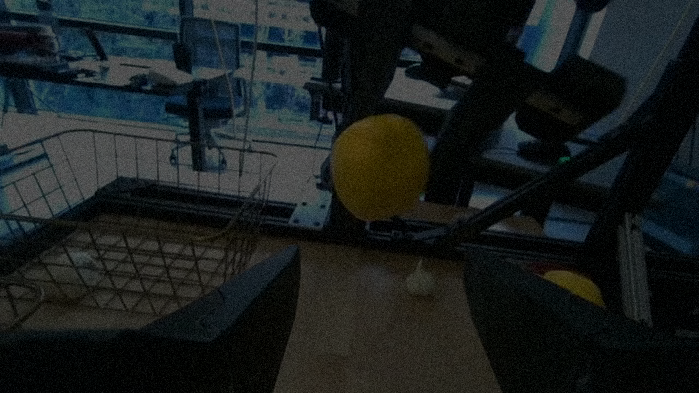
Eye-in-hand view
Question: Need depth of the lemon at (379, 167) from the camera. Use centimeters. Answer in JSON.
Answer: {"value_cm": 16}

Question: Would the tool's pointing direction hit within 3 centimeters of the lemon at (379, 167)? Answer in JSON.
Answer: {"value": true}

